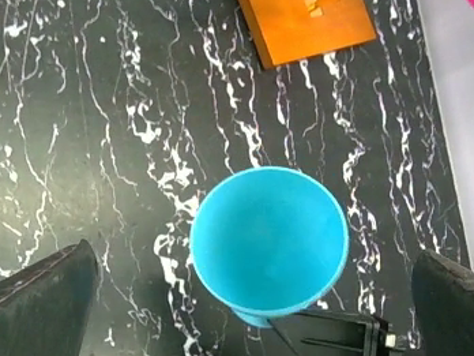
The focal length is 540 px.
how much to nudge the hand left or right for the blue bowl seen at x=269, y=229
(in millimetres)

right 8

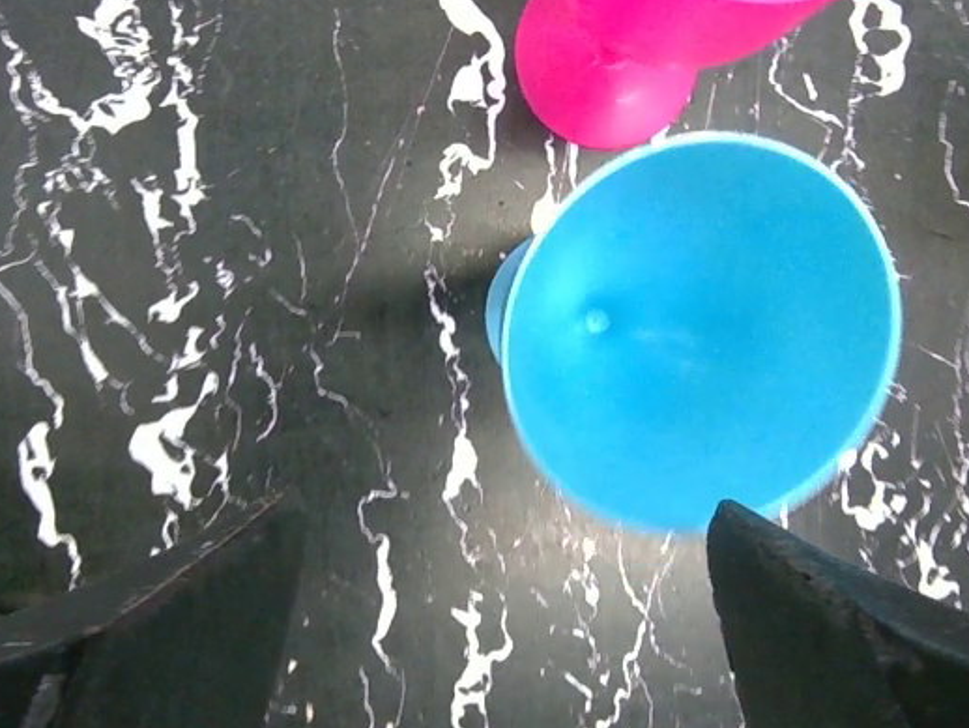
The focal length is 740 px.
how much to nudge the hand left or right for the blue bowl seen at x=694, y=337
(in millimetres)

right 55

